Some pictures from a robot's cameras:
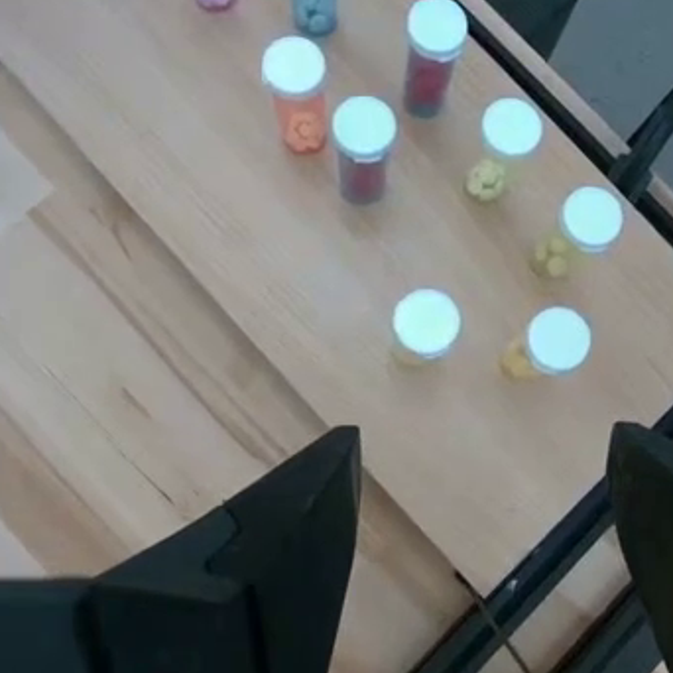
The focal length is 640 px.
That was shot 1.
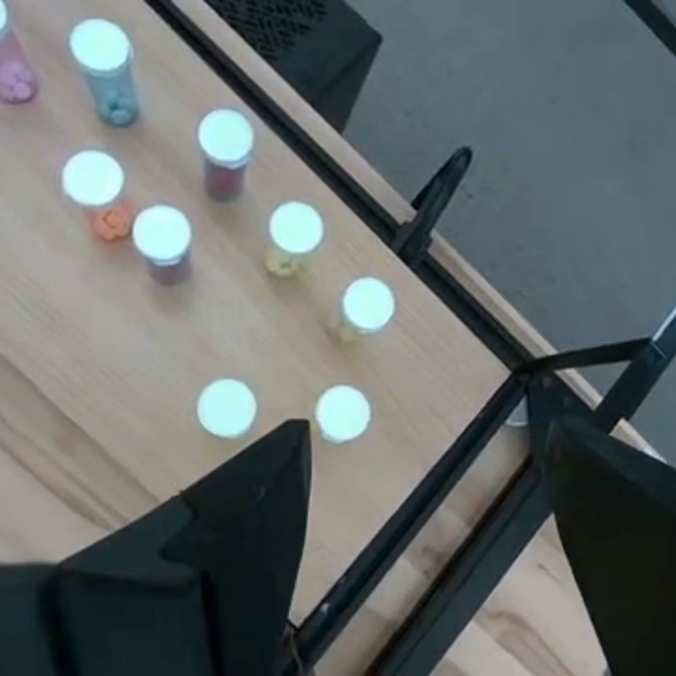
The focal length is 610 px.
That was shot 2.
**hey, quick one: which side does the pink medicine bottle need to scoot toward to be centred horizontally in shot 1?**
left

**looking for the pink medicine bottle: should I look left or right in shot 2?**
left

